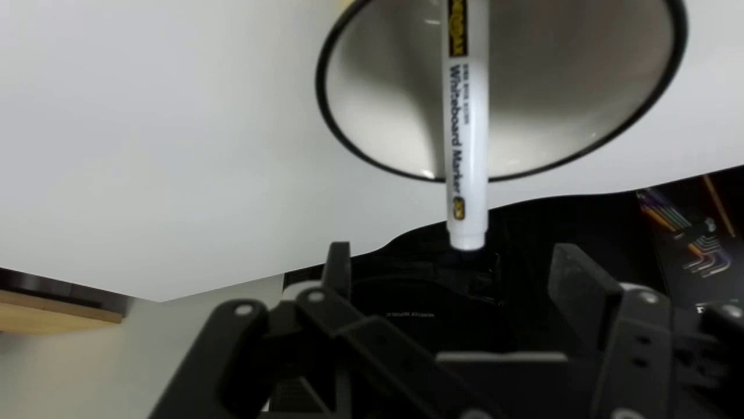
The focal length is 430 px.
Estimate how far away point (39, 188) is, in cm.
36.9
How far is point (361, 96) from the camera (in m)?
0.140
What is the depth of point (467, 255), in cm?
61.8
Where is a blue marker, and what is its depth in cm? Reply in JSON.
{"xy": [467, 134], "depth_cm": 13.8}
